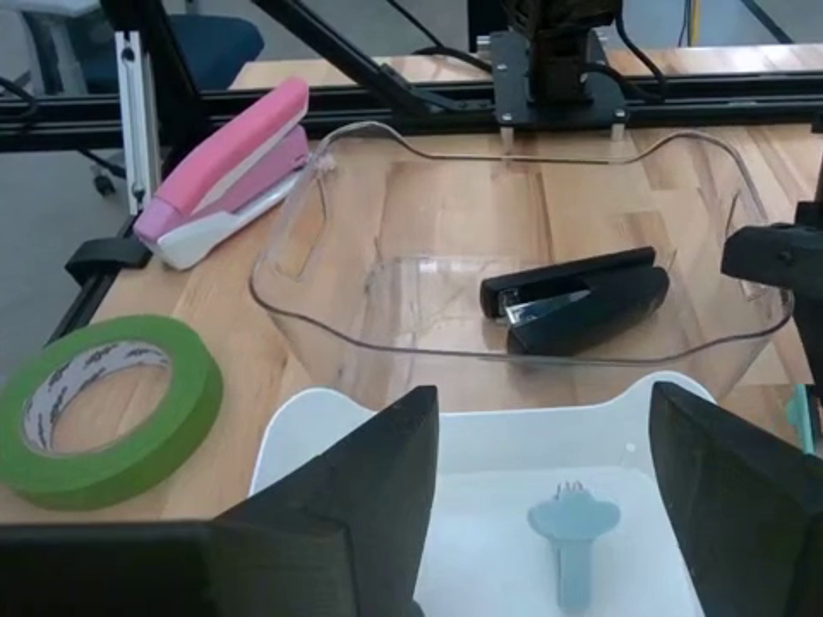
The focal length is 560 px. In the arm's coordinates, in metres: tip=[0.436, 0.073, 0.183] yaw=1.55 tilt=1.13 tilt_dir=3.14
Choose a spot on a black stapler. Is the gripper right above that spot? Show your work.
Black stapler: at (571, 302)
Where the gripper would land: below the picture
Gap right in the picture: about 0.033 m
Gap up in the picture: about 0.189 m
Picture right, in the arm's axes = (cos(yaw), sin(yaw)) = (cos(1.55), sin(1.55)) = (0.021, 1.000)
Picture up, in the arm's axes = (-sin(yaw), cos(yaw)) = (-1.000, 0.021)
Move = gap right * picture right + gap up * picture up = 0.033 * (0.021, 1.000) + 0.189 * (-1.000, 0.021) = (-0.188, 0.037) m
New position = tip + move = (0.436, 0.073) + (-0.188, 0.037) = (0.248, 0.110) m
Length of the move = sqrt((-0.188)^2 + 0.037^2) = 0.192 m
Lined up (within 0.02 m)? 0.192 >= 0.02, so no
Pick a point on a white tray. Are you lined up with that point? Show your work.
White tray: at (513, 453)
Where the gripper would land: below the picture
Gap right in the picture: about -0.006 m
Gap up in the picture: about 0.084 m
Picture right, in the arm's axes = (cos(yaw), sin(yaw)) = (cos(1.55), sin(1.55)) = (0.021, 1.000)
Picture up, in the arm's axes = (-sin(yaw), cos(yaw)) = (-1.000, 0.021)
Move = gap right * picture right + gap up * picture up = -0.006 * (0.021, 1.000) + 0.084 * (-1.000, 0.021) = (-0.084, -0.004) m
New position = tip + move = (0.436, 0.073) + (-0.084, -0.004) = (0.352, 0.069) m
Length of the move = sqrt((-0.084)^2 + (-0.004)^2) = 0.084 m
Lined up (within 0.02 m)? 0.084 >= 0.02, so no
